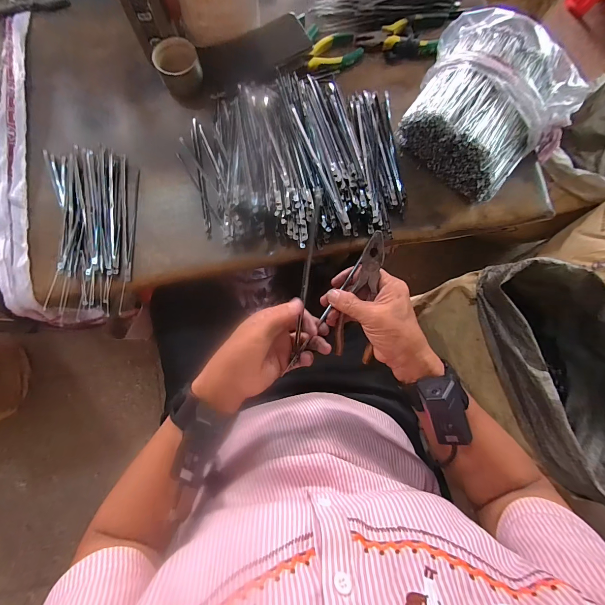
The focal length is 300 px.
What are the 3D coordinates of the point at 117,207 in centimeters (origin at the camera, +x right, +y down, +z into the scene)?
(-27.3, -14.0, 42.7)

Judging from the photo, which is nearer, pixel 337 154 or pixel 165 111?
pixel 337 154

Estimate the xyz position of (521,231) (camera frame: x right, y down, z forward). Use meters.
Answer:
(0.634, -0.208, 0.879)

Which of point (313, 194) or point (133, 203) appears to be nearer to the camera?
point (313, 194)

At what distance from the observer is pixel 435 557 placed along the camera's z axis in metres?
0.200

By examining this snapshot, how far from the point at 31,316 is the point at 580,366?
1044 mm

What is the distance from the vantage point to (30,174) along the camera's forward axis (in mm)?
429

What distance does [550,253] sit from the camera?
765 millimetres

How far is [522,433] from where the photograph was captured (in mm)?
544

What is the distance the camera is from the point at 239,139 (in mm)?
425

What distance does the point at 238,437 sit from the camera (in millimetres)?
345

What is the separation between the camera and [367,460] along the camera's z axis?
1.068 ft

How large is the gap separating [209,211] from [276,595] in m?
0.419

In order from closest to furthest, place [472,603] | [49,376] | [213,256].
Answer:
1. [472,603]
2. [213,256]
3. [49,376]

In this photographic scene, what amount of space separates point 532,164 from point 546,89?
4.13 inches

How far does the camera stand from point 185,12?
421 millimetres

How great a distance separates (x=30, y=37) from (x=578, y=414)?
1.252 metres

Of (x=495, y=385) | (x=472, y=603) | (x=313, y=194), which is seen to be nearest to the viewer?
(x=472, y=603)

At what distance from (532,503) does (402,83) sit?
1.916 feet

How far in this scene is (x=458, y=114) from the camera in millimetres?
388

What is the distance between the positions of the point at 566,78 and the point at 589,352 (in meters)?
0.539

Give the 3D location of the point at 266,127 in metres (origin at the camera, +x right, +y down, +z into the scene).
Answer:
(-0.051, -0.243, 0.406)
